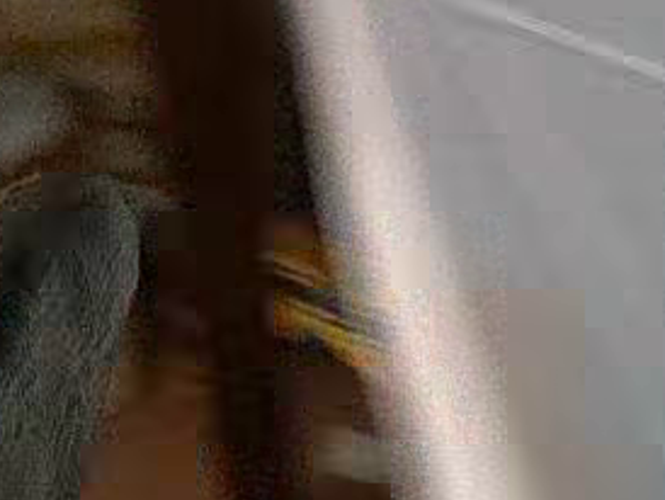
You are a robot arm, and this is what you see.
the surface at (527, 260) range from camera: 17.8 cm
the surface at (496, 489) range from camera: 14.5 cm
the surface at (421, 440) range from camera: 16.1 cm
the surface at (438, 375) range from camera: 16.3 cm
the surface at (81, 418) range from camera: 8.7 cm
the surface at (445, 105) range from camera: 21.4 cm
